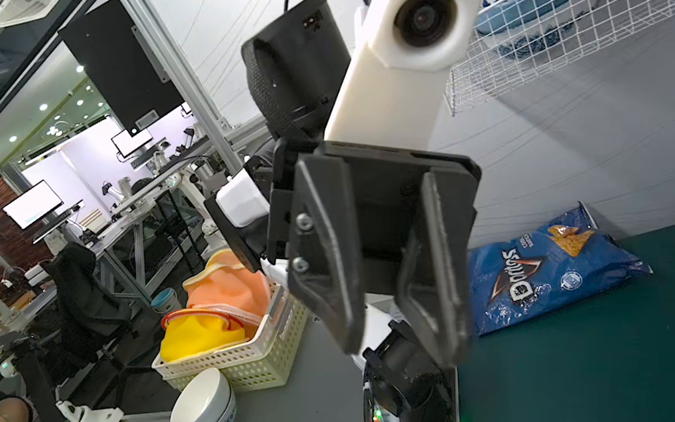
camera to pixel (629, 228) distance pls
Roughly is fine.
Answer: 0.66 m
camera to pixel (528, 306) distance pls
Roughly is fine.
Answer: 0.61 m
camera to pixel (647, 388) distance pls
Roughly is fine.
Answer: 0.47 m
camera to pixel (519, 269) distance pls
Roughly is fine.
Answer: 0.66 m
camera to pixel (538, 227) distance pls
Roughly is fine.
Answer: 0.70 m
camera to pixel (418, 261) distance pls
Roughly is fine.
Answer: 0.17 m
